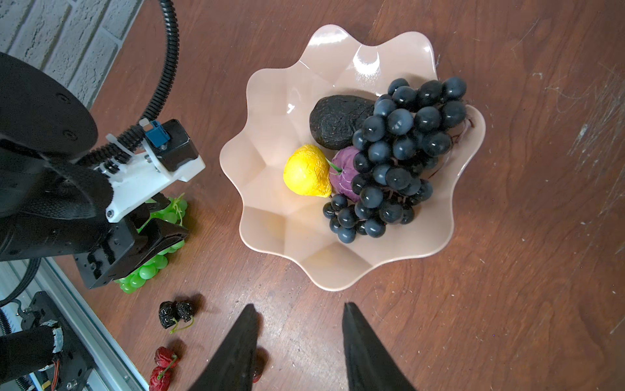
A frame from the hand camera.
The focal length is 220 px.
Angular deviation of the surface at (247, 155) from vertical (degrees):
37
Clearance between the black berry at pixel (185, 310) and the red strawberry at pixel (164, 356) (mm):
44
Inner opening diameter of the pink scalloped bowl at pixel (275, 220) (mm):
238
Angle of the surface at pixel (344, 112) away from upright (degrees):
80
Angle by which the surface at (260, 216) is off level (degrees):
51
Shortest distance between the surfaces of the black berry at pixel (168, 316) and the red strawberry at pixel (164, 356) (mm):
23
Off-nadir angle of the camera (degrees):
18
